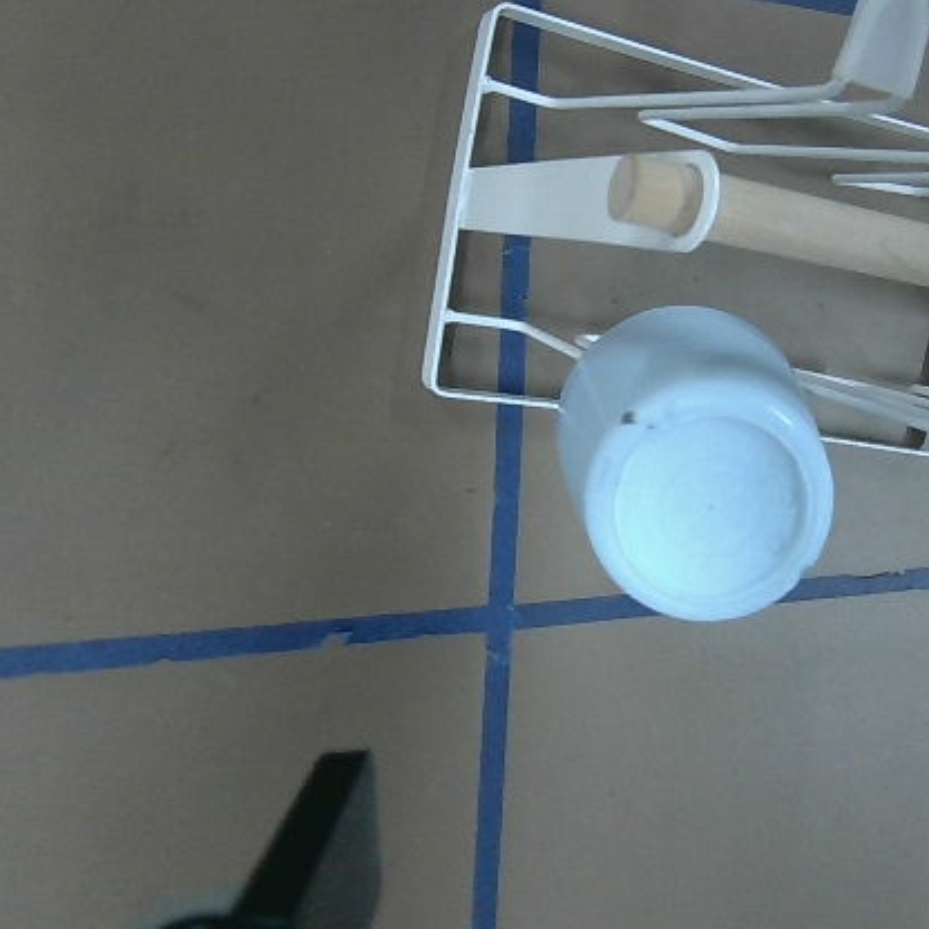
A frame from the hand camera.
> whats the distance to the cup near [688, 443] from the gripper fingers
approximately 0.085 meters
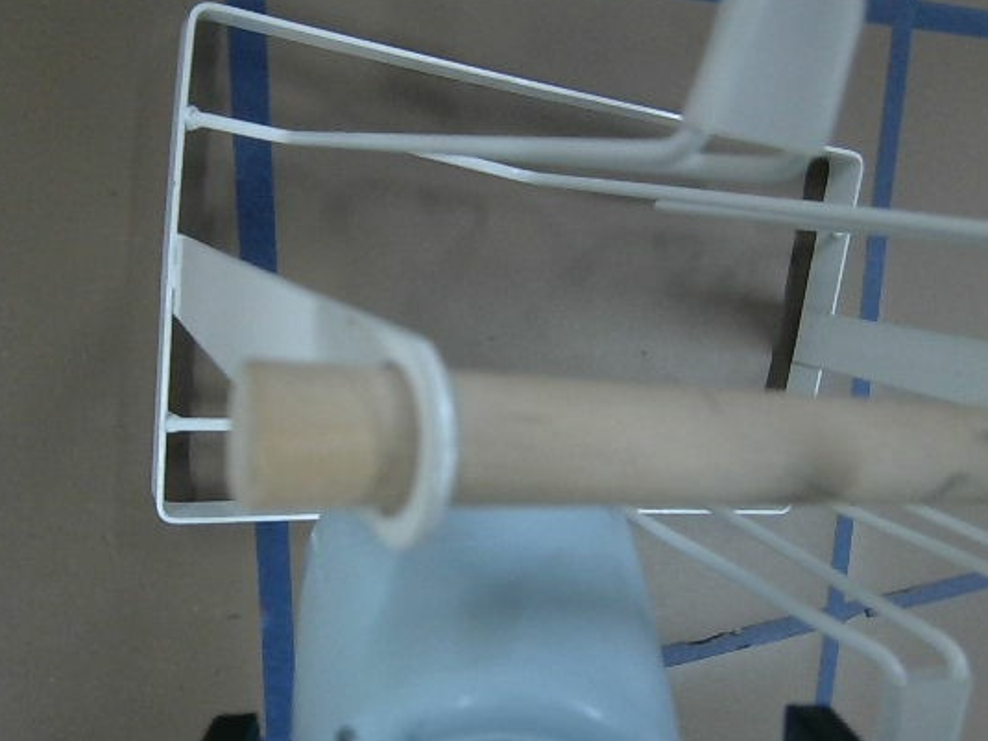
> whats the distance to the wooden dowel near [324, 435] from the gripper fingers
approximately 0.107 meters
